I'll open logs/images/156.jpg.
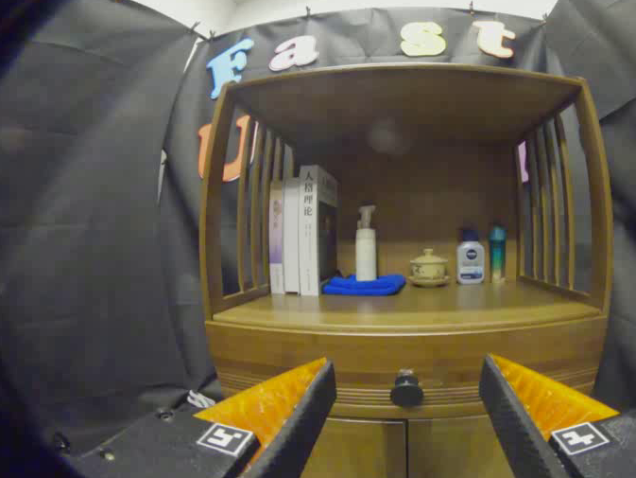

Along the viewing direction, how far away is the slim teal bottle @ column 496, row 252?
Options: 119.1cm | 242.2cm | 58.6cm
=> 58.6cm
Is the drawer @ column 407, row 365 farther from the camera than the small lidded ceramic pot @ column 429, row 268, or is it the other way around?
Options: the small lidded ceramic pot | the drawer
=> the small lidded ceramic pot
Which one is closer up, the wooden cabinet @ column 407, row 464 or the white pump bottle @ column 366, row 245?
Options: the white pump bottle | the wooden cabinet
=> the wooden cabinet
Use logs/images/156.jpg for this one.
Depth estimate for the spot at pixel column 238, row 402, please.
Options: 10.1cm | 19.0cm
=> 10.1cm
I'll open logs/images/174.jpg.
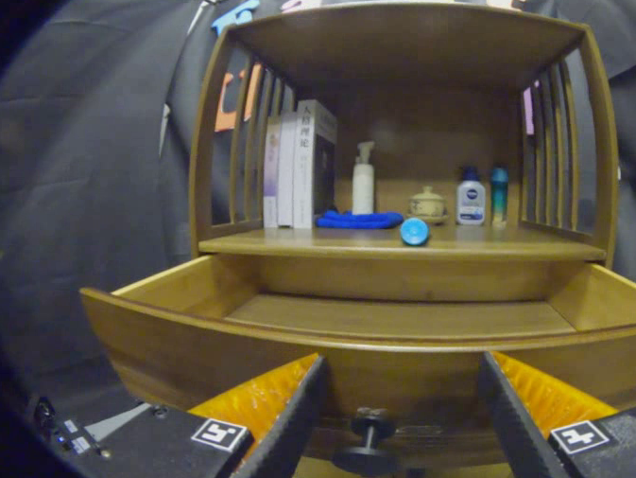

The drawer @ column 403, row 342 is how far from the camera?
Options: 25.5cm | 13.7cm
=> 13.7cm
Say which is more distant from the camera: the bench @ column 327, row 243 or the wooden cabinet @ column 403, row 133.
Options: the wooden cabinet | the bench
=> the wooden cabinet
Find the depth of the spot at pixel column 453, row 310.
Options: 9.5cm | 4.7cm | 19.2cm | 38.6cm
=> 38.6cm
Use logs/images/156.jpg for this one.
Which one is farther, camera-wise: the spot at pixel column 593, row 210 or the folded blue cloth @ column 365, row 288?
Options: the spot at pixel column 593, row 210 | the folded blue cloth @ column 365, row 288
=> the folded blue cloth @ column 365, row 288
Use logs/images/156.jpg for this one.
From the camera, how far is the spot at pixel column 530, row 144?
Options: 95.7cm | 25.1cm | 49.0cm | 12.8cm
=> 49.0cm
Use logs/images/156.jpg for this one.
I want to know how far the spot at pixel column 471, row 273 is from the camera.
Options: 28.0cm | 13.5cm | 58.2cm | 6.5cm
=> 58.2cm
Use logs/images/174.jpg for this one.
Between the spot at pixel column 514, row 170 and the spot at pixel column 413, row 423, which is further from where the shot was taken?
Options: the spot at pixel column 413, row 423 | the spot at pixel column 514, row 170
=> the spot at pixel column 514, row 170
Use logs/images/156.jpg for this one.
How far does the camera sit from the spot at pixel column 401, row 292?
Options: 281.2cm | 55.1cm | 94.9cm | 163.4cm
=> 55.1cm
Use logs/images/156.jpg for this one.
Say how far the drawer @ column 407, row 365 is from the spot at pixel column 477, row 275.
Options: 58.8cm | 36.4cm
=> 36.4cm
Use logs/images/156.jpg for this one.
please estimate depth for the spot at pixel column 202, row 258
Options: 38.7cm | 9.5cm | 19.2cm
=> 38.7cm
